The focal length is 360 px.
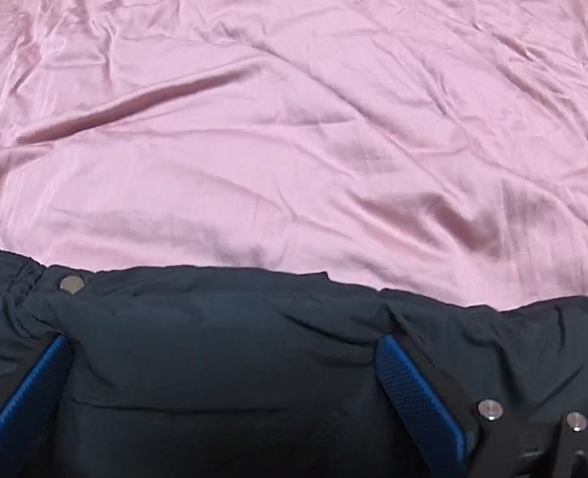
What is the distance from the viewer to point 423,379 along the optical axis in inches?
3.61

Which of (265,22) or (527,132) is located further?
(265,22)

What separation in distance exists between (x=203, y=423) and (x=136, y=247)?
0.436 ft

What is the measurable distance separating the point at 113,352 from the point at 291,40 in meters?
0.273

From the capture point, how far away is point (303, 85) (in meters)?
0.255

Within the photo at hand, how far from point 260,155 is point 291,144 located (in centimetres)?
2.3

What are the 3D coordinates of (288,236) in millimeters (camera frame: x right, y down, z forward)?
(-3, -2, 209)

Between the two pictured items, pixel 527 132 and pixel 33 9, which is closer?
pixel 527 132

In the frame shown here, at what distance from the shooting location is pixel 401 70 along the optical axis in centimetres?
26.0

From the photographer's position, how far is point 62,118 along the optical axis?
0.246 m

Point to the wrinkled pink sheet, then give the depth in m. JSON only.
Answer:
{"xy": [290, 66], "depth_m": 0.263}

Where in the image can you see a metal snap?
[68,283]

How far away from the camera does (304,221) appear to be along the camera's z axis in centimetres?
21.3

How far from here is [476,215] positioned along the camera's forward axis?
0.210 meters

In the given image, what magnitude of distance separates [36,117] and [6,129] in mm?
35

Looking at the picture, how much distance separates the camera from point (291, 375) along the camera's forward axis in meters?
0.124

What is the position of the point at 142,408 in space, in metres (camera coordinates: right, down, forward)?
(-0.051, 0.062, 0.111)

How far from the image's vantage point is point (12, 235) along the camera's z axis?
211mm

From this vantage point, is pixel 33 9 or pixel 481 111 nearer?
pixel 481 111
